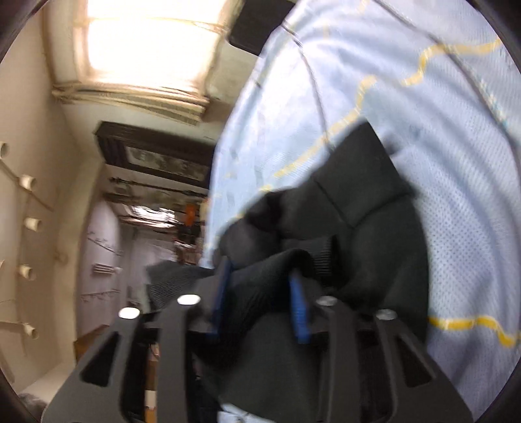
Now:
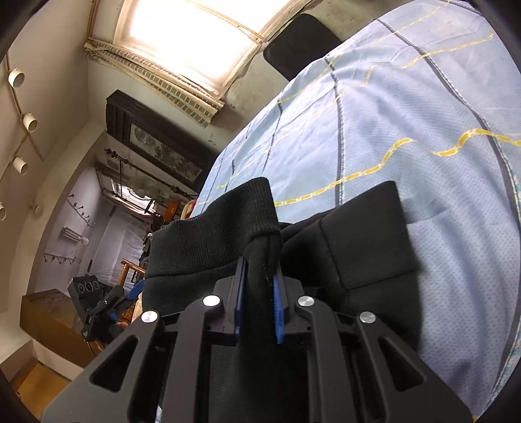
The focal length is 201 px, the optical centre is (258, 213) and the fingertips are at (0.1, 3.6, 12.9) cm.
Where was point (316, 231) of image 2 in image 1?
[312, 185]
